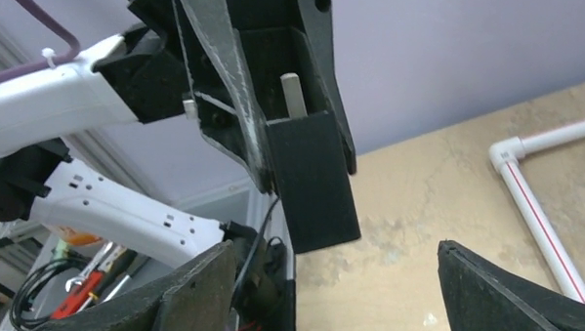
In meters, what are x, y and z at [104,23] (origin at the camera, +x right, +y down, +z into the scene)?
(-0.271, -0.206, 0.644)

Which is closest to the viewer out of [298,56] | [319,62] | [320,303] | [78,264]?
[319,62]

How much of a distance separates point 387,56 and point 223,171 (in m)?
0.385

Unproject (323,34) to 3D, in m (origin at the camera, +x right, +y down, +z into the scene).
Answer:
(0.014, -0.058, 0.188)

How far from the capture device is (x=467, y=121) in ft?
2.337

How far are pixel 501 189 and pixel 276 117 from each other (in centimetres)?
48.0

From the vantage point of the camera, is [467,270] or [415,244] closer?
[467,270]

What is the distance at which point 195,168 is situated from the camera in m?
0.845

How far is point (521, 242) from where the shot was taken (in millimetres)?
518

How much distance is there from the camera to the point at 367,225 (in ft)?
2.133

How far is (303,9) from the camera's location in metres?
0.188

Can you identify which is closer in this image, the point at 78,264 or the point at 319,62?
the point at 319,62

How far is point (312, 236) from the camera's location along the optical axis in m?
0.152

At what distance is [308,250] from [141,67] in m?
0.216

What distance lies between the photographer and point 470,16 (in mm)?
628

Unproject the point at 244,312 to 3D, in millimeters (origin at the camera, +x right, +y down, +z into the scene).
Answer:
(-63, 197, 580)

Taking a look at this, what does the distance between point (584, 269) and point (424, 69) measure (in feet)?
1.266

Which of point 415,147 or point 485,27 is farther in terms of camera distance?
point 415,147

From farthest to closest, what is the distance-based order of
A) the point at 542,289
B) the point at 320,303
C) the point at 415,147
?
the point at 415,147 → the point at 320,303 → the point at 542,289

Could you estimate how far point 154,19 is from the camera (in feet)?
0.949

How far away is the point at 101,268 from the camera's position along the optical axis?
80.0cm

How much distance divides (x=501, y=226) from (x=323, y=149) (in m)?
0.491

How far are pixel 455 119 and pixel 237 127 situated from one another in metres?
0.642
